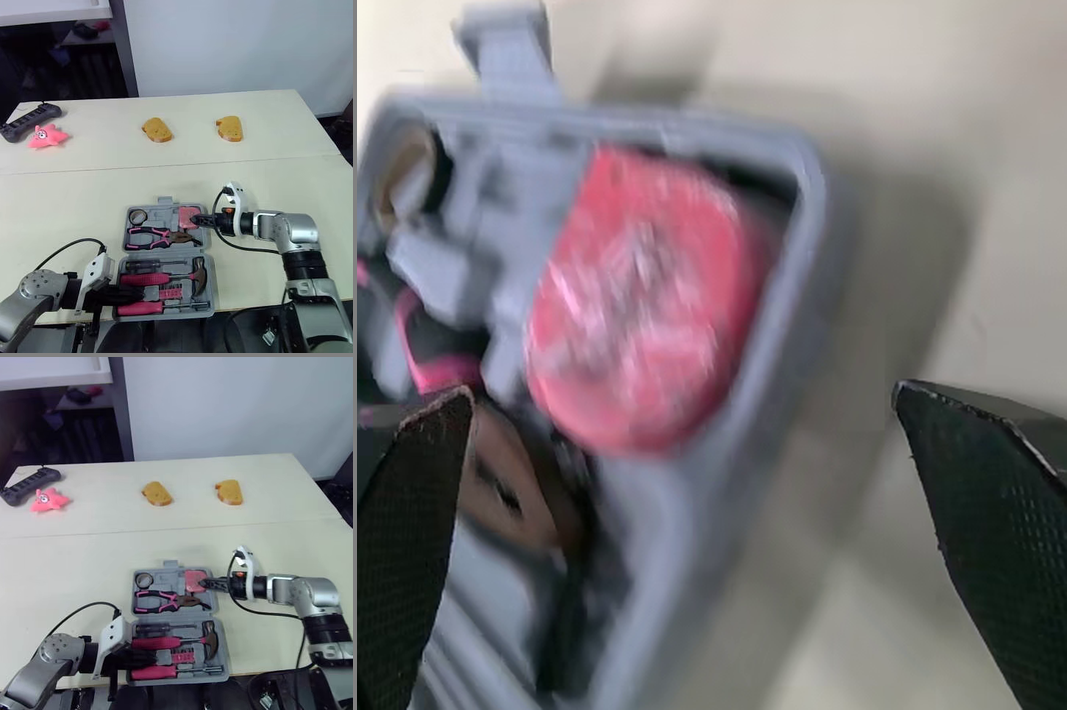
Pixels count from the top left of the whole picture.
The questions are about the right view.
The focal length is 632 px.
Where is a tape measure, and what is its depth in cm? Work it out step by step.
Location: (631, 299)
Endpoints: (590, 448), (698, 170)
Apparent size = sqrt((698 - 590)^2 + (448 - 170)^2) = 298 px
Physical size: about 5.6 cm
Distance from the camera = focal length * physical size / apparent size = 632 * 5.6 / 298 = 11.9 cm
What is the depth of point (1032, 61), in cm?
9.6
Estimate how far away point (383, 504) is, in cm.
6.7
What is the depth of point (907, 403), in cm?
9.8
